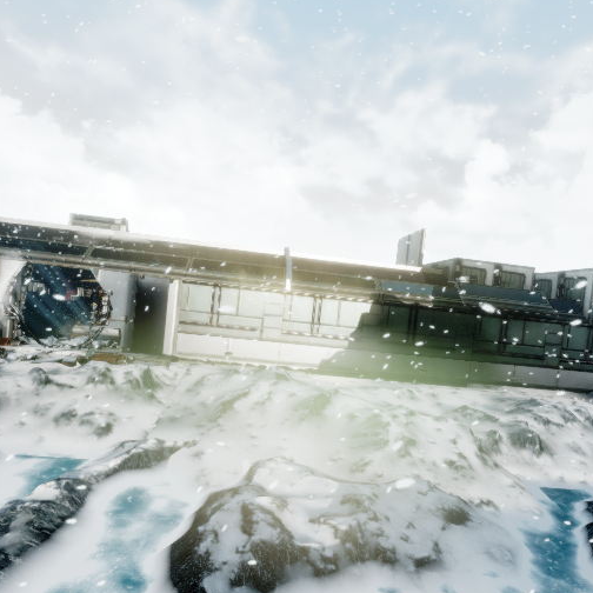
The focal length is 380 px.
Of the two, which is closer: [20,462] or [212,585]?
[212,585]

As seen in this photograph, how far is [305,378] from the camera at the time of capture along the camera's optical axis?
12772mm

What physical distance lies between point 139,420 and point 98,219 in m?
13.1

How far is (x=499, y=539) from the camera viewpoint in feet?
19.3

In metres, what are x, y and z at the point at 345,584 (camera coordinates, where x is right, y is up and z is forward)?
(0.62, -3.68, 4.61)

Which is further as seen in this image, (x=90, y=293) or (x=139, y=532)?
(x=90, y=293)

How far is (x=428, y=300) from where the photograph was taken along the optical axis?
47.6 ft

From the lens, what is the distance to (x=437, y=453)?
812 centimetres

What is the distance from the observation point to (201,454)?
7619 mm

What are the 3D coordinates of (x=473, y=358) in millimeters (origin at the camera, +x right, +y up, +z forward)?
(6678, -2386, 14117)

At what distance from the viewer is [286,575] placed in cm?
449

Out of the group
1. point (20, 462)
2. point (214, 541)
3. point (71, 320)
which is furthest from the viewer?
point (71, 320)

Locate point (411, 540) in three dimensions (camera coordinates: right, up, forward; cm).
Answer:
(170, -363, 538)

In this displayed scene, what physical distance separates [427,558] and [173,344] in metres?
10.4

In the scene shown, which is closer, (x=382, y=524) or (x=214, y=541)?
(x=214, y=541)

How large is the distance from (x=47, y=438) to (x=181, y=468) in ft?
9.88

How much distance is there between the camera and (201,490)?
650 centimetres

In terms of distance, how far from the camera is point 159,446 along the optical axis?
764 centimetres

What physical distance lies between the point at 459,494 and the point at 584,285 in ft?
41.5

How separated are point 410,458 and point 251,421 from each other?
145 inches

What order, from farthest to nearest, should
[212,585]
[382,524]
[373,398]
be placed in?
1. [373,398]
2. [382,524]
3. [212,585]

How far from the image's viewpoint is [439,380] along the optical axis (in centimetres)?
1398

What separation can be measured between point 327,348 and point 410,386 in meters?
3.23
